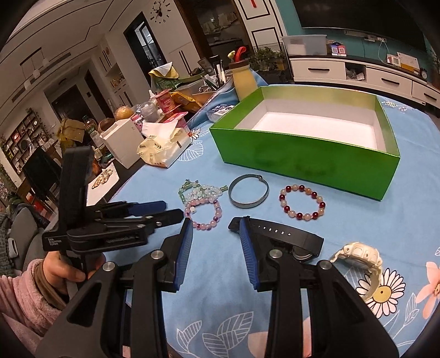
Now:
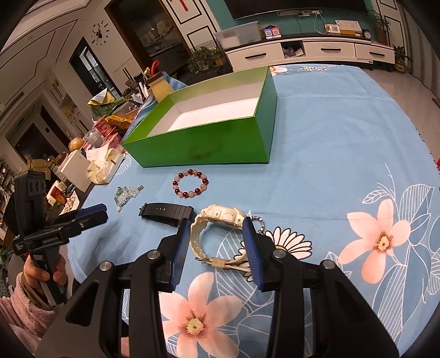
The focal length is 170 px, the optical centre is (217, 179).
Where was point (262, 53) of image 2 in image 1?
[325, 69]
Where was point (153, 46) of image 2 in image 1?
[212, 36]
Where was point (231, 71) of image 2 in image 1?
[292, 79]
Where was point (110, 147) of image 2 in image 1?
[178, 126]
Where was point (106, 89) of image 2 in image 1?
[171, 63]
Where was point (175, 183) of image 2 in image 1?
[282, 197]
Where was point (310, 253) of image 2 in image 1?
[403, 294]
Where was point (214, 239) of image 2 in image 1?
hidden
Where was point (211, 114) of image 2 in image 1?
[310, 124]
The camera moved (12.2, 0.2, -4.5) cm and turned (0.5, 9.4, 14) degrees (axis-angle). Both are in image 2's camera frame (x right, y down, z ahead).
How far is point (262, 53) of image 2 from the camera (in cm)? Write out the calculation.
In image 1: (325, 69)
Lens distortion: too large to triangulate
Depth ≈ 136.6 cm
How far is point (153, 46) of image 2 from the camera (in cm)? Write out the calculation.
In image 1: (212, 36)
Lens distortion: too large to triangulate
Depth ≈ 288.8 cm
